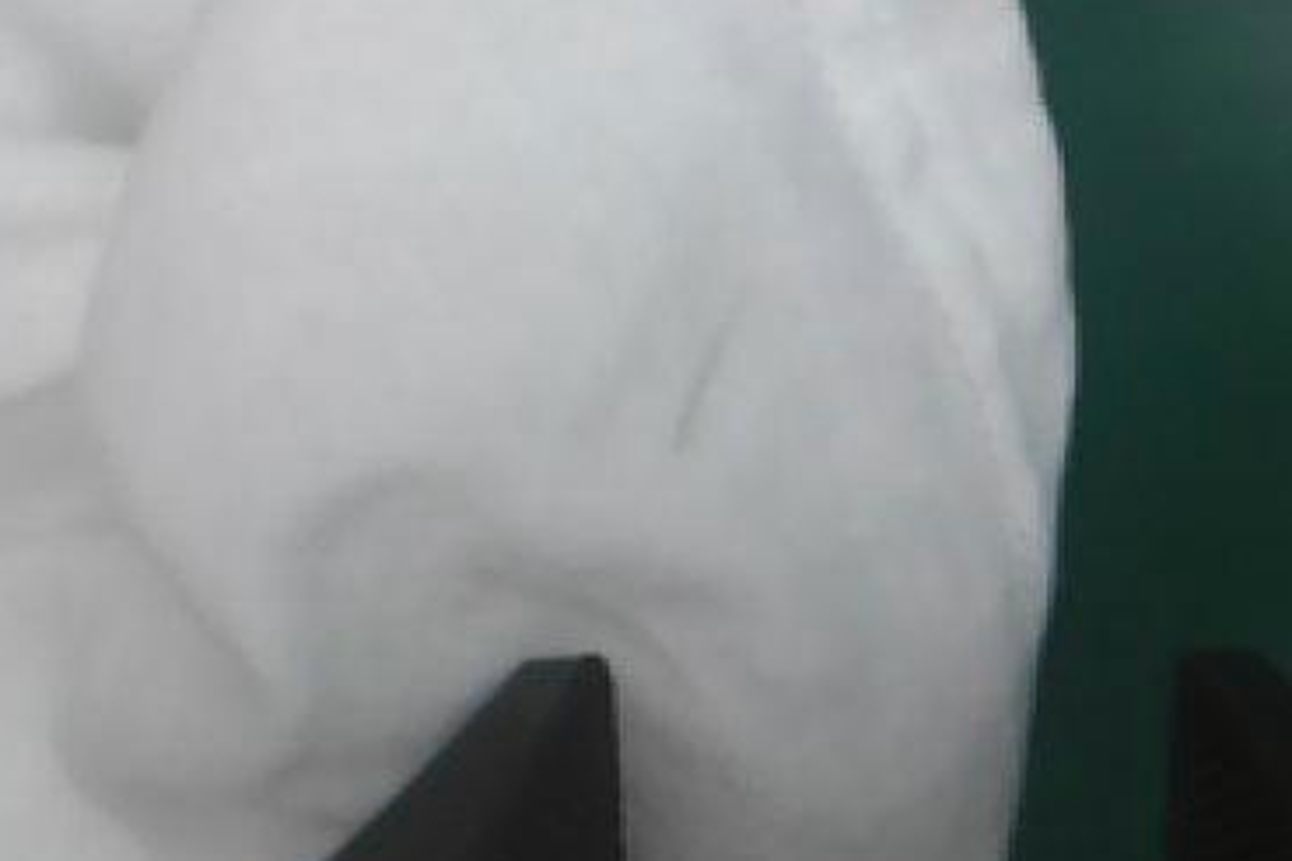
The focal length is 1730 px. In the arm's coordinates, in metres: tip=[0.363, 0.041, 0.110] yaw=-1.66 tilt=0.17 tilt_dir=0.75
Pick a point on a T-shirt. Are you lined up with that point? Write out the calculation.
T-shirt: at (719, 372)
Spot straight below the gripper: (889, 712)
Offset right in the image ≈ -0.013 m
Offset up in the image ≈ 0.026 m
Image right, in the arm's axes = (cos(yaw), sin(yaw)) = (cos(-1.66), sin(-1.66)) = (-0.089, -0.996)
Image up, in the arm's axes = (-sin(yaw), cos(yaw)) = (0.996, -0.089)
Move = offset right × image right + offset up × image up = -0.013 × (-0.089, -0.996) + 0.026 × (0.996, -0.089) = (0.027, 0.011) m
Target = tip + move = (0.363, 0.041) + (0.027, 0.011) = (0.390, 0.052) m
Distance to move = √(0.027² + 0.011²) = 0.029 m
Lined up (within 0.02 m)? 0.029 ≥ 0.02, so no
